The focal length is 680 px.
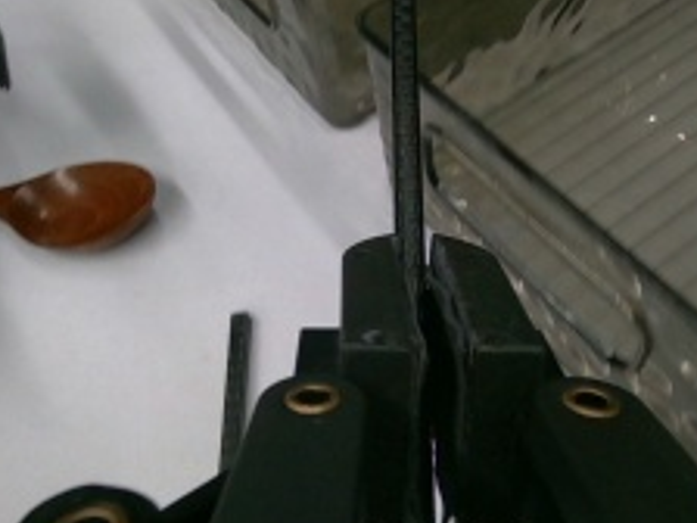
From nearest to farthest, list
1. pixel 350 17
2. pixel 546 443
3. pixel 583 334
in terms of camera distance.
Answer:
pixel 546 443, pixel 583 334, pixel 350 17

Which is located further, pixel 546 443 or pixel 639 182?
pixel 639 182

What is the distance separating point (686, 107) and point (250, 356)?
18.6 cm

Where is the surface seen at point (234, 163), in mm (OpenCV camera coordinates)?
(-47, -41, 278)

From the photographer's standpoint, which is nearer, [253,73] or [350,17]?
[350,17]

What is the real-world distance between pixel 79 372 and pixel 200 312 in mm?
47

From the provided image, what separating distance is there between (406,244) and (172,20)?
0.28m

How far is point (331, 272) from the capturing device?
243 millimetres

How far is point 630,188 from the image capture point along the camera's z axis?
239mm

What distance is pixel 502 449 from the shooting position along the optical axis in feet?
0.25

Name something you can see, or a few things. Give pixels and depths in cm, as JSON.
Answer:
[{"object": "chopstick", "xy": [406, 98], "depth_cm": 12.3}]

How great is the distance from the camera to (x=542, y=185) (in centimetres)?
15.3

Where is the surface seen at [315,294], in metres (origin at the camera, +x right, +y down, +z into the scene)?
(-0.011, 0.011, 0.238)

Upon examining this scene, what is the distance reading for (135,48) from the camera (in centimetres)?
32.8

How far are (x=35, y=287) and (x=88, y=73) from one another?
12.0cm

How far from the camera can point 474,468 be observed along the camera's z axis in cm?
7.6

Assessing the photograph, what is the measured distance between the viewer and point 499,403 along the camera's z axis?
0.242 feet

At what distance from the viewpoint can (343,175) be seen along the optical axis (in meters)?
0.26
